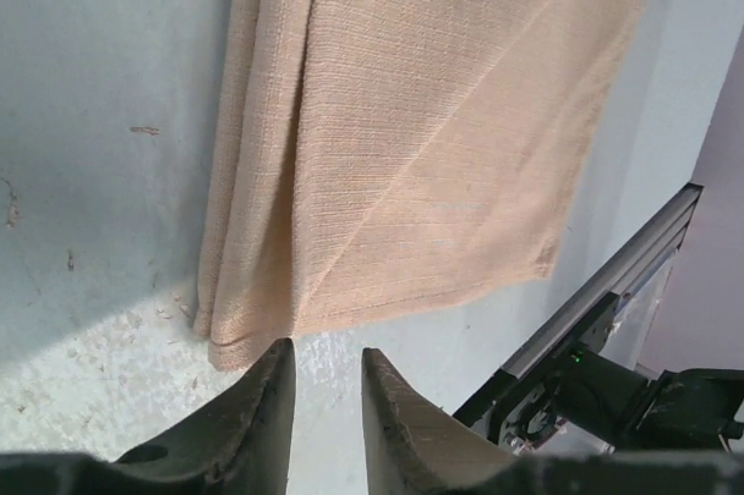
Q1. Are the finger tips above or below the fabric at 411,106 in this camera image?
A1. below

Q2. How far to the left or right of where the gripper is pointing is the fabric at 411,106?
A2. right by 3.0 cm

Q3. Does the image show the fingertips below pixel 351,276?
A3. yes

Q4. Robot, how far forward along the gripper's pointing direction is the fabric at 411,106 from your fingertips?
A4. 8.2 cm

